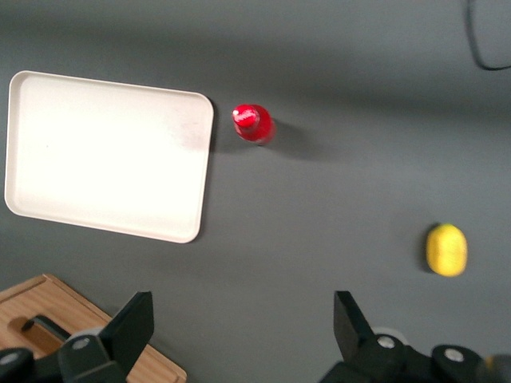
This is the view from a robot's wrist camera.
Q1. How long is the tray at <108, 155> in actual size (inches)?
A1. 15

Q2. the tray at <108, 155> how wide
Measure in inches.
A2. 10

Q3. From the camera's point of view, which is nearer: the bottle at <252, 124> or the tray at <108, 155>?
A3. bottle

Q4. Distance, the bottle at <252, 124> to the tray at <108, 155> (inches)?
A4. 13

